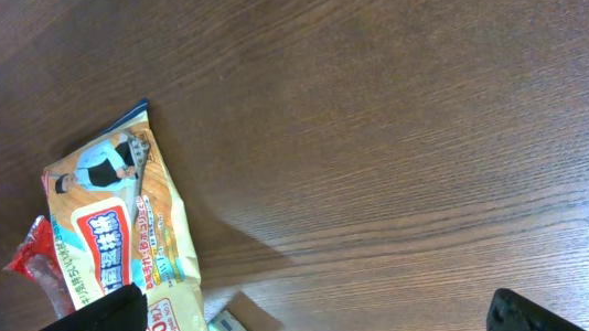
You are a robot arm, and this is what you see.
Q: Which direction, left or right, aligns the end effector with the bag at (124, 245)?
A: left
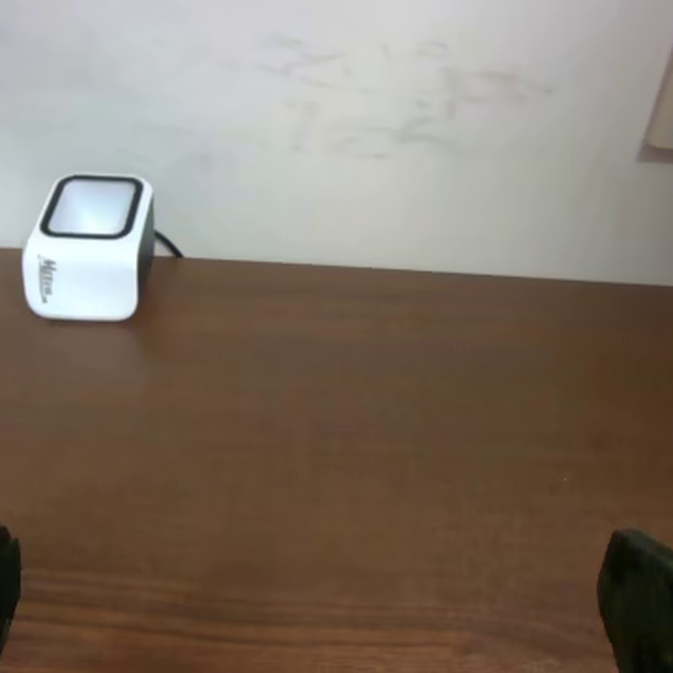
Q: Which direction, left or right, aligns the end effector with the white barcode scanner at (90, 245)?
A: left
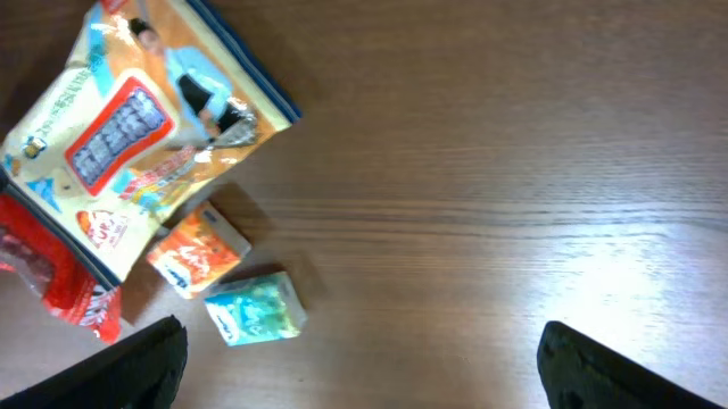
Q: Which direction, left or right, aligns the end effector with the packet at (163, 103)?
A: left
